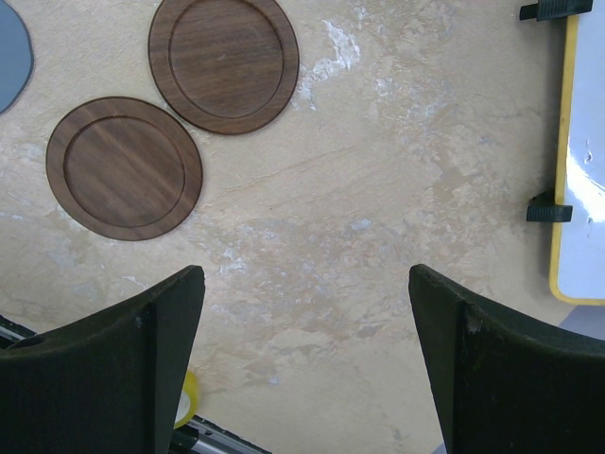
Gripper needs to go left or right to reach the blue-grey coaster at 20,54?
left

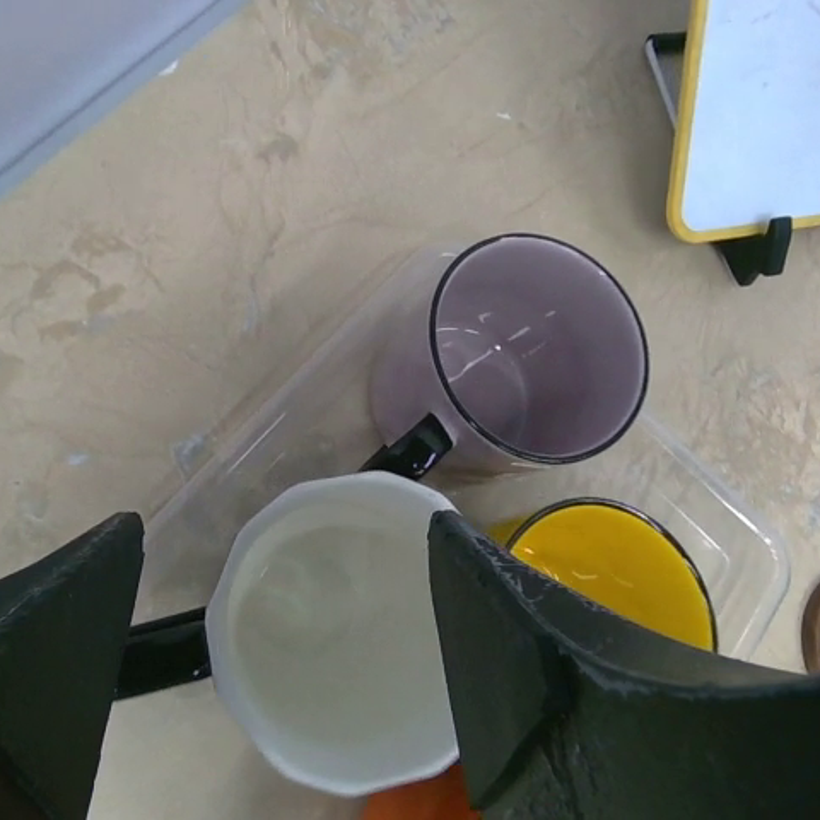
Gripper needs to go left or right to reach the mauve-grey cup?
right

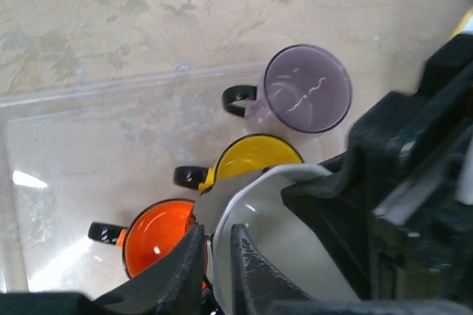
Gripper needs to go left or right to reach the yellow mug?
right

